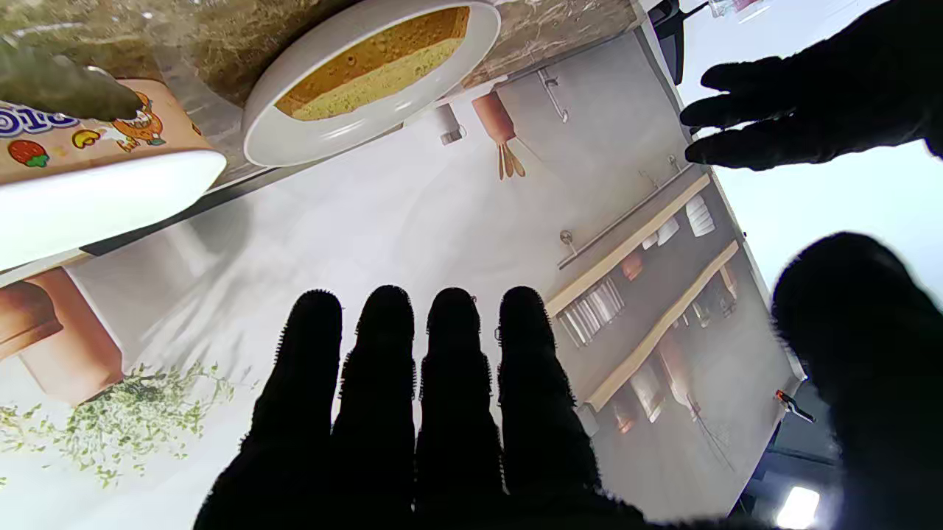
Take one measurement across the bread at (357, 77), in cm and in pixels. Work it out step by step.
Physical size ≈ 16.6 cm
Edge pixels: (286, 113), (467, 23)
Size in the image = √((467 - 286)² + (113 - 23)²) = 202 px
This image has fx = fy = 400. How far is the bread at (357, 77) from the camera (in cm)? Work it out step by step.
Distance = focal length · physical size / size in the image = 400 · 16.6 / 202 = 32.9 cm
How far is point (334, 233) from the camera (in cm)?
65.9
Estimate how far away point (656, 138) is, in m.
1.019
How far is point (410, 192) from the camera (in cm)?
72.6
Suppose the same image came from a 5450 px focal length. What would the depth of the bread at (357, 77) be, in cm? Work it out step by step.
Distance = focal length · physical size / size in the image = 5450 · 16.6 / 202 = 447.9 cm
